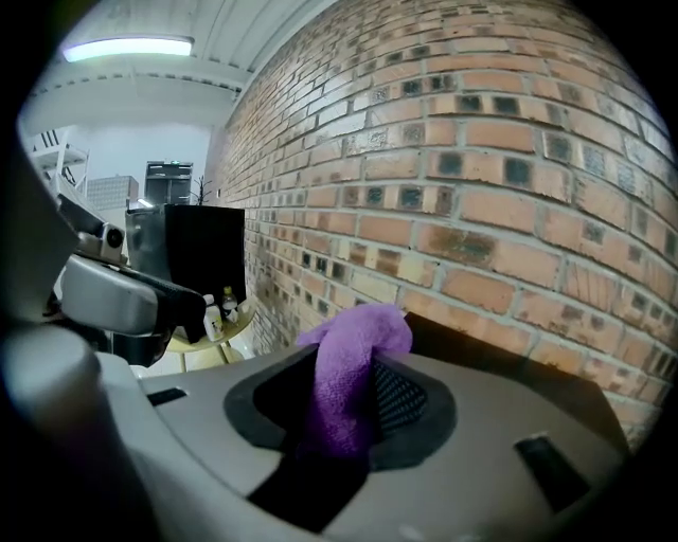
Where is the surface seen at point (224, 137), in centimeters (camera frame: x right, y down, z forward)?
(-158.2, -176.4, 151.6)

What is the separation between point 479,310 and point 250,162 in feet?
3.756

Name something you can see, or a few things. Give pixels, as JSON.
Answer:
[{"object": "cloth", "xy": [349, 364]}]

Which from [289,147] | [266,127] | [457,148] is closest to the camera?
[457,148]

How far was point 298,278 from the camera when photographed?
522 mm

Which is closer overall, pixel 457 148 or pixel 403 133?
pixel 457 148

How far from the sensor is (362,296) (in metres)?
0.352

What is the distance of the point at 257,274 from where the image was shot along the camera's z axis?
31.37 inches

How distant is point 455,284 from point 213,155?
3.633 metres

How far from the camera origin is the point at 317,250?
1.435 ft

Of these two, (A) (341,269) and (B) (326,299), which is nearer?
(A) (341,269)

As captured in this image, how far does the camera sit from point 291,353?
86 millimetres

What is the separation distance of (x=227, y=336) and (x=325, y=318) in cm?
42.8

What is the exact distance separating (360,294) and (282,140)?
64.5 cm

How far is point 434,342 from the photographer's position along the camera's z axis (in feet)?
0.634

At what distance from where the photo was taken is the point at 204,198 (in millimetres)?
2062

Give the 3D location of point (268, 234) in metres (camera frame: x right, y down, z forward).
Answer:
(-0.309, -0.138, 0.646)

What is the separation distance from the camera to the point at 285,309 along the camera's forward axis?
61.8cm
